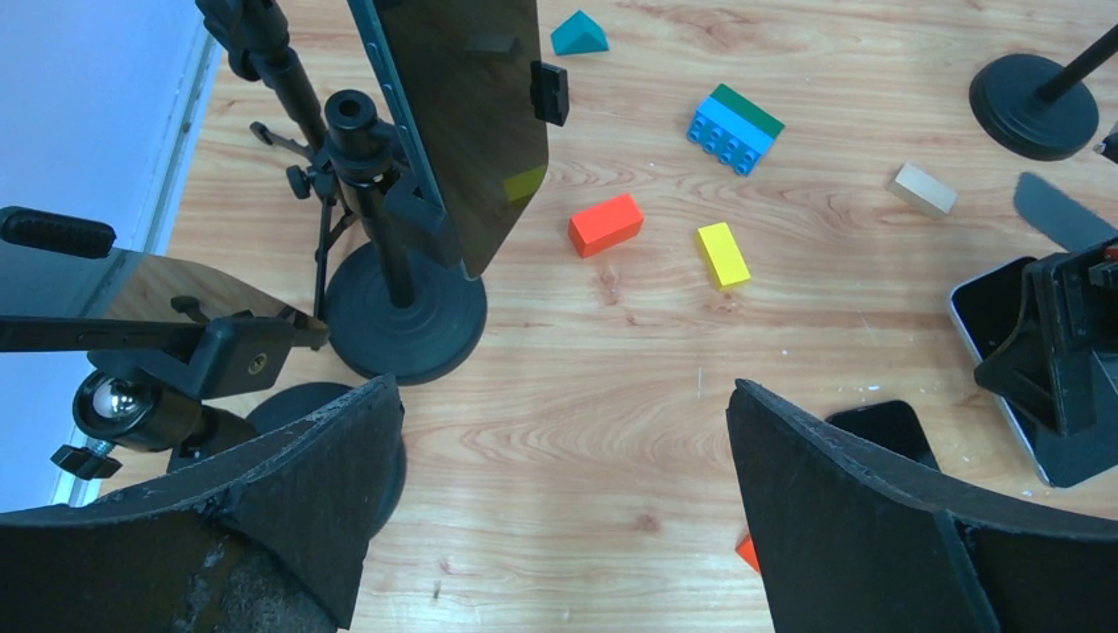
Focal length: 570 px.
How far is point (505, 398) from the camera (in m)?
0.392
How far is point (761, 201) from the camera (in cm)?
46.6
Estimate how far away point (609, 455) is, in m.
0.385
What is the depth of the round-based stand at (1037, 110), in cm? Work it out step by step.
Real size: about 10.7 cm
Edges: (985, 68), (1081, 146)
Size in pixels = sqrt((1081 - 985)^2 + (146 - 68)^2) = 124 px
Depth = focal length * real size / size in pixels = 570 * 10.7 / 124 = 49.2 cm
